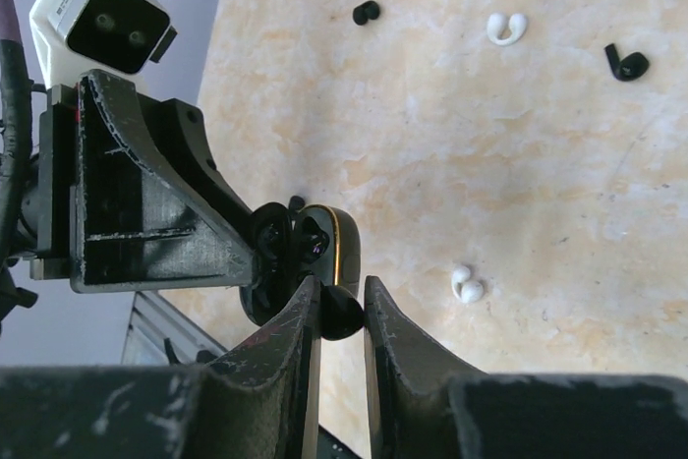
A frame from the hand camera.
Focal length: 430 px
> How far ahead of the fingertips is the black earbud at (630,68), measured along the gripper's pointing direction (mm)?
approximately 158 millimeters
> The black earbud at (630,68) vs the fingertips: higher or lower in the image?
higher
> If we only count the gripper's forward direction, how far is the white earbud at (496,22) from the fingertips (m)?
approximately 0.234 meters
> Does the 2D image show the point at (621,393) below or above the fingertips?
below
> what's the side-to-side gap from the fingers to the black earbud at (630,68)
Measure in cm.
right by 17.1 centimeters
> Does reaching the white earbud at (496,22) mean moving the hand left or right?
right
